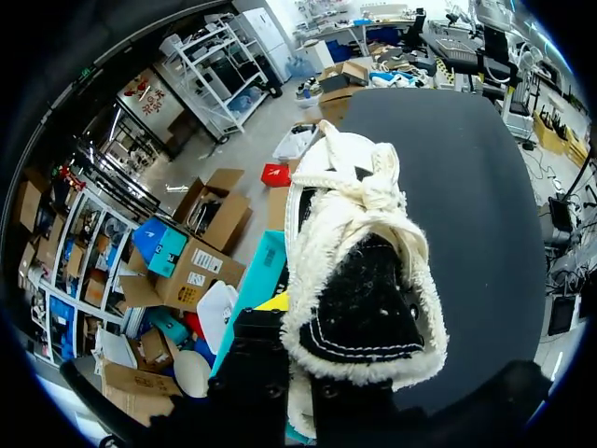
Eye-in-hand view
**How far into the scene is the spot at pixel (439, 152), counting from the camera? Measure in inches.**
roughly 17.5 in

**In terms of distance from the camera, by what margin does the spot at pixel (190, 175) exceed the spot at pixel (271, 217)? Measure in inches.**
roughly 67.0 in

**How far is the spot at pixel (222, 265) from where the picture was taken? Measure in inches.**
roughly 51.4 in

